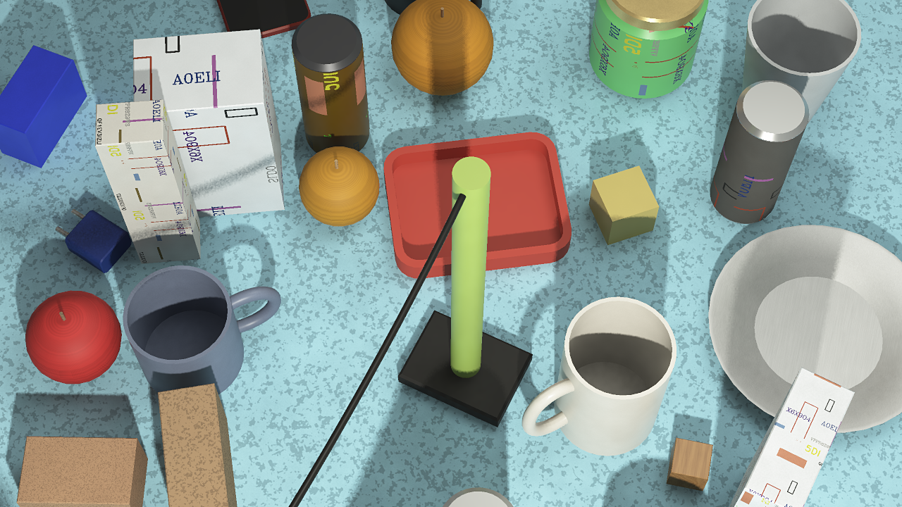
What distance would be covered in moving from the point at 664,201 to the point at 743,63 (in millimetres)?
153

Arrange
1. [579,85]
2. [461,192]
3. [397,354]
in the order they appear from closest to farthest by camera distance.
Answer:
[461,192] < [397,354] < [579,85]

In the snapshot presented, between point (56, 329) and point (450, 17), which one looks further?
point (450, 17)

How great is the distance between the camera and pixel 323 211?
1.175 m

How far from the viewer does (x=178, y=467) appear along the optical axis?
3.430ft

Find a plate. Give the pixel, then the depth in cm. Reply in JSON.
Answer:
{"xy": [812, 319], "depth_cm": 117.3}

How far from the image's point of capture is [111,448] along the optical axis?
3.540 feet

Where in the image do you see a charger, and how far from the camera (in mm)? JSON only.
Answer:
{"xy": [96, 240], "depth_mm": 1182}

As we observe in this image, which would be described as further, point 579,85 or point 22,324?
point 579,85

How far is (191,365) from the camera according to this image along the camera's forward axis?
1.085m

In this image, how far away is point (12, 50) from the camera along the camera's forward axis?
1.290m

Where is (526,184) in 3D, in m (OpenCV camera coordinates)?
(0.061, -0.056, 1.228)

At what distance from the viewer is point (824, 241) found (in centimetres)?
119.1

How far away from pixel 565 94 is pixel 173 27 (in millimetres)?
340

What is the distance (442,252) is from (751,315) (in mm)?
245

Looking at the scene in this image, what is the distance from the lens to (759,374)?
1146 millimetres

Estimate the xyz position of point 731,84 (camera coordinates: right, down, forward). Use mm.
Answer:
(235, -142, 1276)

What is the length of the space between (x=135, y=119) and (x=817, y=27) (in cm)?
54.8

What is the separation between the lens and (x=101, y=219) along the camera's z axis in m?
1.191
